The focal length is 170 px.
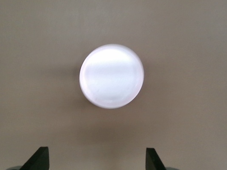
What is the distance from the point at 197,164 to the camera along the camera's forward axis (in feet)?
2.002

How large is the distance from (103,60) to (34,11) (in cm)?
22.1

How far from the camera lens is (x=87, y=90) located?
1.609 ft

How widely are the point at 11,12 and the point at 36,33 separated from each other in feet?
0.257

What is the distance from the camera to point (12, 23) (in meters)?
0.434

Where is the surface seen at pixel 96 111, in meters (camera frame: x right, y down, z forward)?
(-0.053, 0.083, 0.520)

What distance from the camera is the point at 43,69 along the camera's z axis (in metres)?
0.471

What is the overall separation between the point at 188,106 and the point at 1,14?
0.607 metres

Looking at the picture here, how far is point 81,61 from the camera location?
47.7 cm

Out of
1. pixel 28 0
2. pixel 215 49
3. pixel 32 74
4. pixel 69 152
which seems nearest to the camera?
pixel 28 0

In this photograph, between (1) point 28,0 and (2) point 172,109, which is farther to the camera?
(2) point 172,109

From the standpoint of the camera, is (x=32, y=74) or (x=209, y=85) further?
(x=209, y=85)

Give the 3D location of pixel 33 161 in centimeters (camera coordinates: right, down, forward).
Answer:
(-6.0, 5.7, 11.9)

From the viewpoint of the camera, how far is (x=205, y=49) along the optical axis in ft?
1.664

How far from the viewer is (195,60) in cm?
51.3

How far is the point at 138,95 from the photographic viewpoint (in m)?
0.521

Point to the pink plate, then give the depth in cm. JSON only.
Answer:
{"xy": [111, 76], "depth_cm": 49.6}

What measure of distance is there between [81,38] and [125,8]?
0.472 feet
